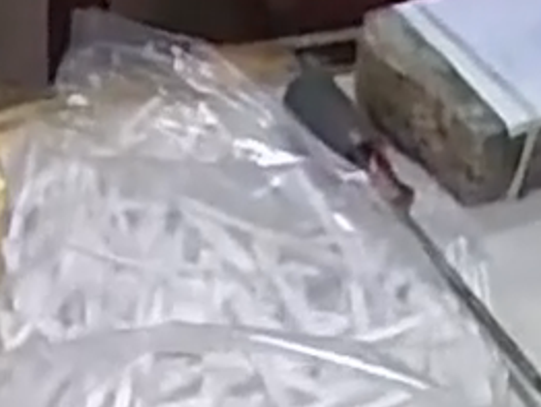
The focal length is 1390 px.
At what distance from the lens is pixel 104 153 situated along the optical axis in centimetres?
53.6

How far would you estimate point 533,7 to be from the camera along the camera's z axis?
596 mm

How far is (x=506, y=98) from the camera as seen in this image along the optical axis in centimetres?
53.9

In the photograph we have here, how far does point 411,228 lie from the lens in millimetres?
515

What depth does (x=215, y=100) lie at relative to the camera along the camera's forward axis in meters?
0.53

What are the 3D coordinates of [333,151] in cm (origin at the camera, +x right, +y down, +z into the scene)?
(2.4, -2.0, 52.3)

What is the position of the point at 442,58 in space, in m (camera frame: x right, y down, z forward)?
(0.070, -0.059, 0.563)

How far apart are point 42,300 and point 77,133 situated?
85mm

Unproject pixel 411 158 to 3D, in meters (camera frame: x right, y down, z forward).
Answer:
(0.058, -0.019, 0.567)

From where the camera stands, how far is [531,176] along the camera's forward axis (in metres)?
0.56

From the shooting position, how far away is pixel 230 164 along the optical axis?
510 mm

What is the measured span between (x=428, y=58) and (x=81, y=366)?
209 millimetres

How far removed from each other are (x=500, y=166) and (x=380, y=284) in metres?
0.08

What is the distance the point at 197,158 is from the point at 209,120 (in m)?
0.02

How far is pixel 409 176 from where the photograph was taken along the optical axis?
0.55m

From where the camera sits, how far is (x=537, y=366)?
0.48 metres

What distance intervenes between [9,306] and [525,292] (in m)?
0.18
